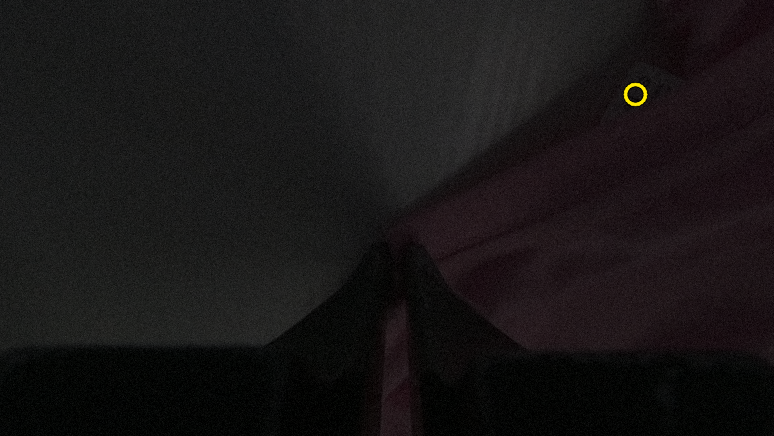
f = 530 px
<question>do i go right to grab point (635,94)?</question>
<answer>yes</answer>
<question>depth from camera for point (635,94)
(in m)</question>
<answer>roughly 0.135 m</answer>
